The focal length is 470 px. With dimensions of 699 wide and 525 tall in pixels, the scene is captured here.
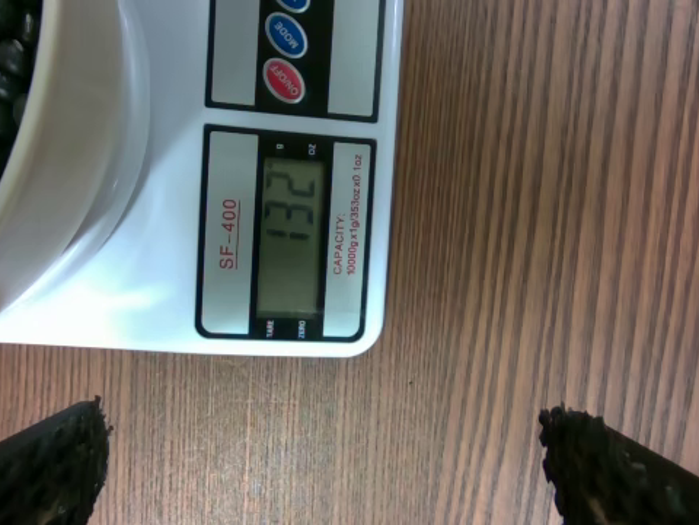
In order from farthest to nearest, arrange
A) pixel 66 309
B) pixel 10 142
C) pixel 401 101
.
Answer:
pixel 401 101 → pixel 66 309 → pixel 10 142

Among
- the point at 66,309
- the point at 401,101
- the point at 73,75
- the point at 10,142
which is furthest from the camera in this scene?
the point at 401,101

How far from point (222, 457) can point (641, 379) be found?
0.164 m

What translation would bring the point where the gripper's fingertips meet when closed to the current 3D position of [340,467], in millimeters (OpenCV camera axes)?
(-1, 44, 85)

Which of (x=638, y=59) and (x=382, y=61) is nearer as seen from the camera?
(x=382, y=61)

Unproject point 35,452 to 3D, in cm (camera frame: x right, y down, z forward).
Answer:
(-4.9, 3.0, 7.2)

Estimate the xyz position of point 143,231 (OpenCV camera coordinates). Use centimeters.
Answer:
(-6.5, -1.0, 14.8)

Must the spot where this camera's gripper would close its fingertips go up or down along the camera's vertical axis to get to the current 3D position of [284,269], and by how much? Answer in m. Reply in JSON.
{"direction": "up", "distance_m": 0.032}

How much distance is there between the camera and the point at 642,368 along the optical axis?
184mm

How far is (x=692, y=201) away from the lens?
18.1 cm

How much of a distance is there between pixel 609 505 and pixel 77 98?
113 mm

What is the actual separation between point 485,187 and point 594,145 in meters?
0.044

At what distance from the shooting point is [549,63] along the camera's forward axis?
0.174 m

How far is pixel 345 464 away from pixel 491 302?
83 mm

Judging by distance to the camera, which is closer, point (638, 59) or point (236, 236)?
point (236, 236)

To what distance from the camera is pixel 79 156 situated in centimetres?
8.7

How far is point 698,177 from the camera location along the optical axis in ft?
0.591

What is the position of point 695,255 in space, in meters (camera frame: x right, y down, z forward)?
(0.132, -0.003, 0.182)

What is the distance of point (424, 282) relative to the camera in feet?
0.580

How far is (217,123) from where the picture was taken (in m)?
0.148

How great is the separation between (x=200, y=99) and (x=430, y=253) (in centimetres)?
9.5

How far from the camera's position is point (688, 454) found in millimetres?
188

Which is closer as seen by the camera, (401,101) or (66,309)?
(66,309)

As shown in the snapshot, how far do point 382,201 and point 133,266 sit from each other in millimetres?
83

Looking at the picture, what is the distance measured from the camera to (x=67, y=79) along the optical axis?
73 millimetres

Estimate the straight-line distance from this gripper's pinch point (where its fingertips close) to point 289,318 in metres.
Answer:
0.065

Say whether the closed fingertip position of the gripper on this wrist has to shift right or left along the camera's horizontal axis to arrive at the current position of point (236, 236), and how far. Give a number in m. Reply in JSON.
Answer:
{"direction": "left", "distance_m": 0.033}
